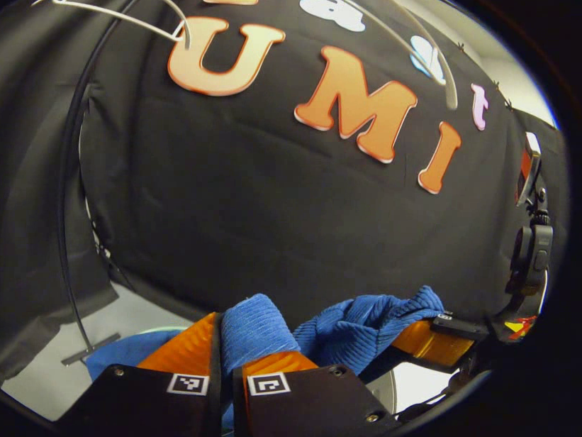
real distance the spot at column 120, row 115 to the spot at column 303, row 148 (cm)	49.8
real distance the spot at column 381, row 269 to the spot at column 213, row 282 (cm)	55.2
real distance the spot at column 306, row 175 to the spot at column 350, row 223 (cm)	20.0
